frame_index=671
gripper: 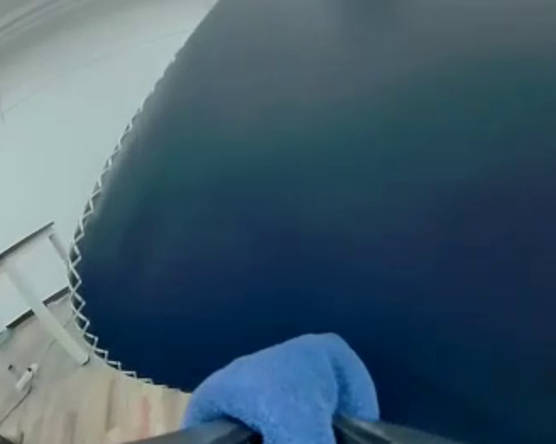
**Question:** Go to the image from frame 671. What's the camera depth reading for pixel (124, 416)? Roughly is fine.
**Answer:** Approx. 76 cm

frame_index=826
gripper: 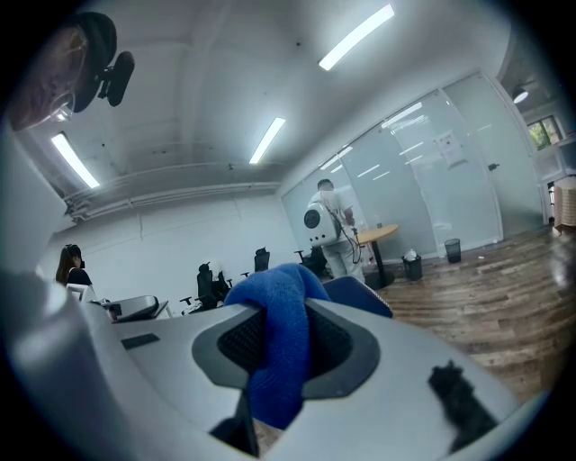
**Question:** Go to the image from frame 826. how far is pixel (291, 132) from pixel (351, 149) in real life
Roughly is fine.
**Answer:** Approx. 180 cm

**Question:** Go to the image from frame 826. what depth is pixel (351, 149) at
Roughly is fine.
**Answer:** Approx. 224 cm

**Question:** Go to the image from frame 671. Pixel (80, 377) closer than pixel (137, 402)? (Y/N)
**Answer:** N

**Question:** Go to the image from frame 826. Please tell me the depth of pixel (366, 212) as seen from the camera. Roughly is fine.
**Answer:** Approx. 235 cm

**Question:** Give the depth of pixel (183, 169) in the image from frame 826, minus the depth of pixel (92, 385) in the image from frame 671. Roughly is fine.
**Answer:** 178 cm

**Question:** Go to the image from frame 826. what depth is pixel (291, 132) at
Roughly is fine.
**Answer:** Approx. 312 cm

